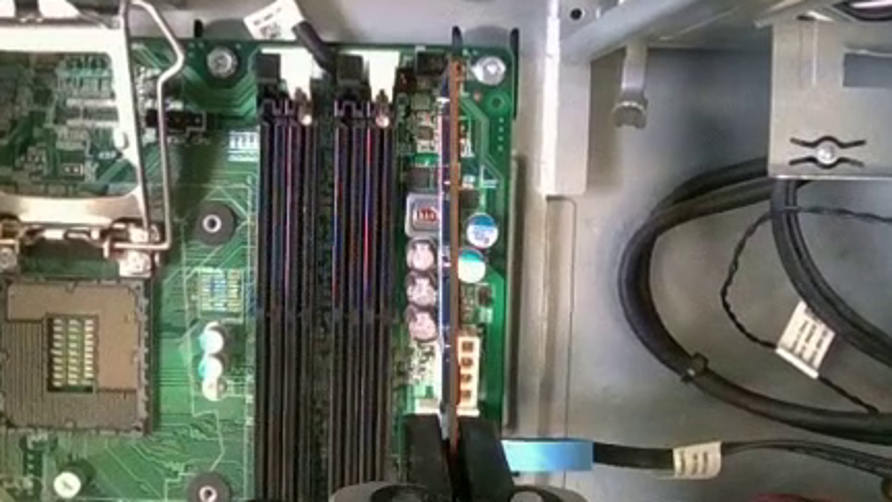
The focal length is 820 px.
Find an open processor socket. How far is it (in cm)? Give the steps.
Pixel: (67, 350)
Edge pixels: (73, 284), (73, 428)
Apparent size = 428 − 284 = 144 px
Physical size ≈ 4.0 cm
Distance from the camera = focal length × physical size ÷ apparent size = 820 × 4.0 ÷ 144 = 22.8 cm
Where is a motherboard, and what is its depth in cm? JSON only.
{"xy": [209, 284], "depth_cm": 22.3}
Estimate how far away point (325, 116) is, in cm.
21.5
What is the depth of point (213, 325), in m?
0.22
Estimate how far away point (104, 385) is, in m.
0.22
